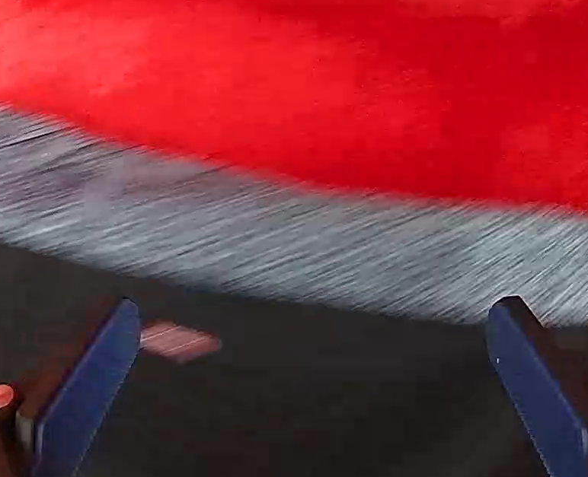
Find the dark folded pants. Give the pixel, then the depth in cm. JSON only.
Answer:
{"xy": [344, 449], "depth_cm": 15.1}

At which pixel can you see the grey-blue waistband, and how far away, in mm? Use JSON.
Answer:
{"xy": [382, 243], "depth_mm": 158}

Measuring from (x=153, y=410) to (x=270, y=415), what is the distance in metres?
0.041

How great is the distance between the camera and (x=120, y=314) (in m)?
0.115

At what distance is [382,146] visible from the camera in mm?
181

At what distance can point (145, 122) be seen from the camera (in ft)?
0.632

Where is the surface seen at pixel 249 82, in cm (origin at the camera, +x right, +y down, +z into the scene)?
(-1.9, -6.4, 18.8)

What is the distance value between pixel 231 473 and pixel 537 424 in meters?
0.107

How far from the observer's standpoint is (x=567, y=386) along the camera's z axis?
76 millimetres

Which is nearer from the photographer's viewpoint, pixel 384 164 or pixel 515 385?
pixel 515 385

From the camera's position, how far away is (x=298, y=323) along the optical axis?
0.521ft

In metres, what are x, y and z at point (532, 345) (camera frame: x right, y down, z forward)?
(0.051, 0.025, 0.092)

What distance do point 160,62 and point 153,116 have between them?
0.026 metres

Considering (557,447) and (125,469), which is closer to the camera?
(557,447)

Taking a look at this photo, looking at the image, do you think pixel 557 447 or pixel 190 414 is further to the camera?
pixel 190 414

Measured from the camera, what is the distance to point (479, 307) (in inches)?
6.03

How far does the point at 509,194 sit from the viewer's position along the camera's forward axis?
173 mm

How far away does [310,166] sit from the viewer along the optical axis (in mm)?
183

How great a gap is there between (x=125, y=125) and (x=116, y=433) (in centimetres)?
12.7
